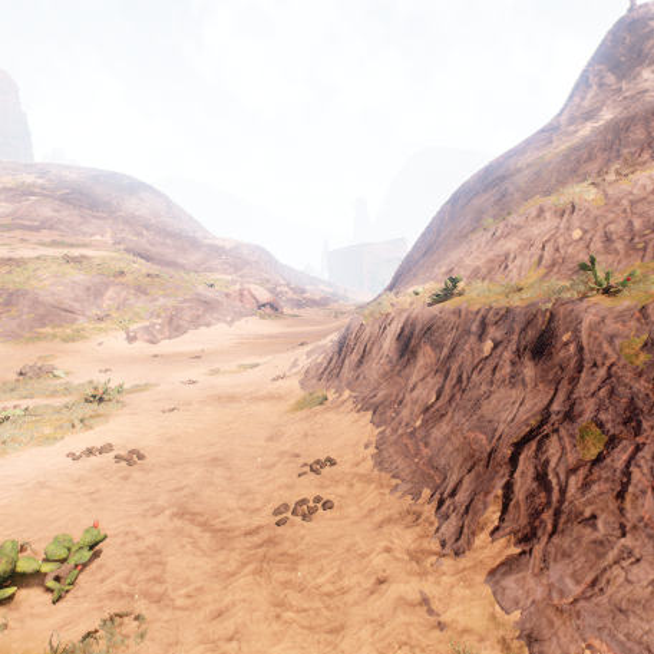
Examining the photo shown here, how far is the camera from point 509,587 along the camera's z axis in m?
3.74

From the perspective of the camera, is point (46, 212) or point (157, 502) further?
point (46, 212)

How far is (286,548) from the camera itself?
17.5ft

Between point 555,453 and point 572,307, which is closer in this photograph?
point 555,453

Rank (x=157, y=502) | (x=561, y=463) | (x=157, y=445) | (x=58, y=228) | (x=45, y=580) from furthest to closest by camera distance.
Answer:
1. (x=58, y=228)
2. (x=157, y=445)
3. (x=157, y=502)
4. (x=45, y=580)
5. (x=561, y=463)

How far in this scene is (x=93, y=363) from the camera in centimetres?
2106

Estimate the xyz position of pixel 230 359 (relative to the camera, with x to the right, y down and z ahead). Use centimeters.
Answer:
(-428, 140, 2051)

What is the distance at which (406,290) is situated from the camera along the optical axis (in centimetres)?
1409

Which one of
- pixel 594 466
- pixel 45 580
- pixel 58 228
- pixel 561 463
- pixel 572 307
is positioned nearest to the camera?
pixel 594 466

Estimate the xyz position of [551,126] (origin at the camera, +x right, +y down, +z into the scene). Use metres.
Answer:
(15.53, -13.87, 30.98)

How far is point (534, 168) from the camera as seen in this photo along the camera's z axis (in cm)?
1916

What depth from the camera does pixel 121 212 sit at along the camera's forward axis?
6221 centimetres

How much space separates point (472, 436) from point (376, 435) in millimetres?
2058

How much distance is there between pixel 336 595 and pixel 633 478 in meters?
2.80

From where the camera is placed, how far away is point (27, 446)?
979 cm

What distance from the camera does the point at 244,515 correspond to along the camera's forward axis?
617 cm

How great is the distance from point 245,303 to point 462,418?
3573 cm

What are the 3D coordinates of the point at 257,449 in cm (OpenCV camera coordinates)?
(-127, 224, 856)

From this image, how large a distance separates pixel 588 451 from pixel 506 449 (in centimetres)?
91

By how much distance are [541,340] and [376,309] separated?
582 cm

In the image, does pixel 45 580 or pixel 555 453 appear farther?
pixel 45 580

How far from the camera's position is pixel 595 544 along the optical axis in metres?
3.58

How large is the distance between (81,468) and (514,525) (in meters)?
7.39
